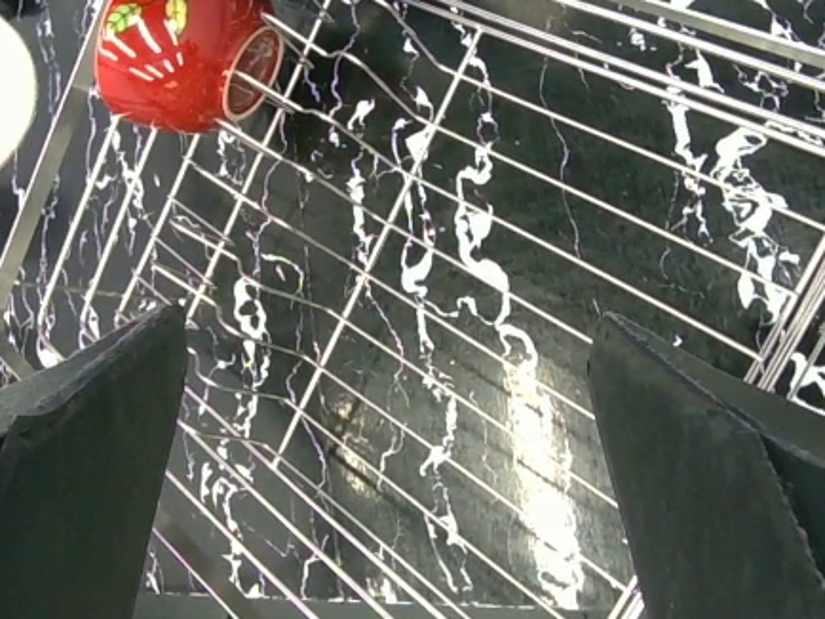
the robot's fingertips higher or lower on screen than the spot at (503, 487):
higher
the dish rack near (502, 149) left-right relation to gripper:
right
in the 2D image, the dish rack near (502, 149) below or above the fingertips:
above
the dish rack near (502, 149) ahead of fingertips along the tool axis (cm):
21.7
